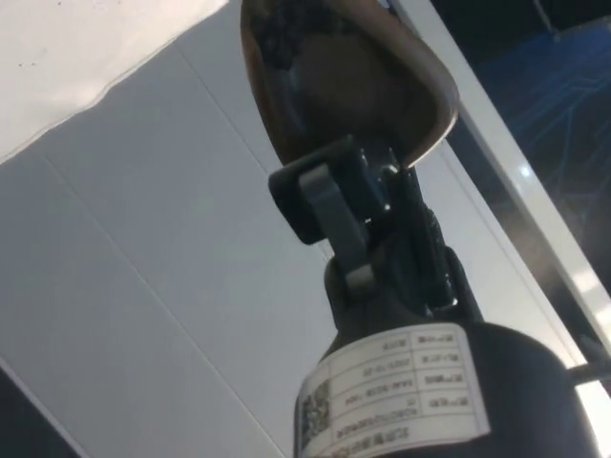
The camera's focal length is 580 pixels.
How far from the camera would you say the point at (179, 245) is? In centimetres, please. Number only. 149
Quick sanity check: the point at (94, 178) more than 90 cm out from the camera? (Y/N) Y
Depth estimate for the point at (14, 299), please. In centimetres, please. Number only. 151
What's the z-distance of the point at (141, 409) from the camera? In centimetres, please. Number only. 160
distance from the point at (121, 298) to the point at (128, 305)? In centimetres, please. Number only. 3
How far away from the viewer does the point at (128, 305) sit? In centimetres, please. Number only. 153
